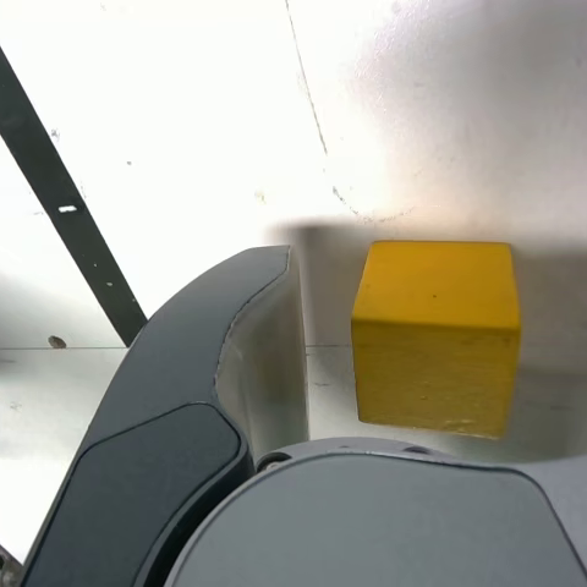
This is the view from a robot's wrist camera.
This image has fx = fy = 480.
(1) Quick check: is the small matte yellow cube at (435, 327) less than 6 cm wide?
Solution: yes
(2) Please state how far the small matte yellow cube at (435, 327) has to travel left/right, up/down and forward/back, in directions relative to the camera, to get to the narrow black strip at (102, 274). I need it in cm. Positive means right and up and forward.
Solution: -11.2, 1.6, 7.7
